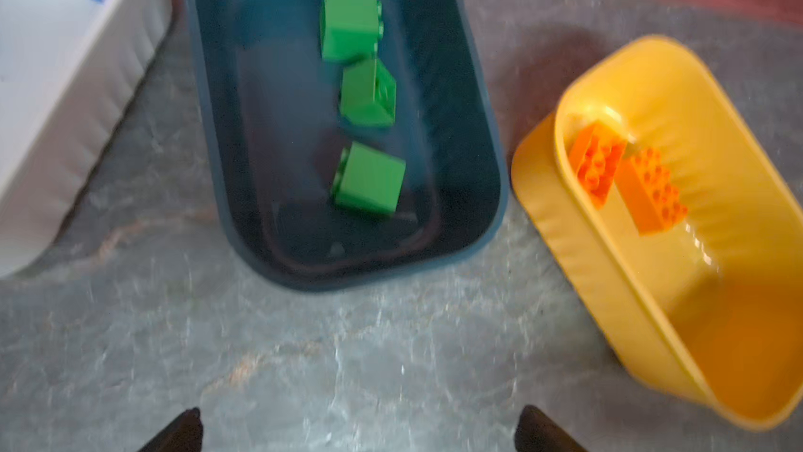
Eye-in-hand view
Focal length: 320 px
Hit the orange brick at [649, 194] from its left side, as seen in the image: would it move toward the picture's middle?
no
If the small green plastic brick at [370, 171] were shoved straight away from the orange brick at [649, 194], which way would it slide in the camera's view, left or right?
left
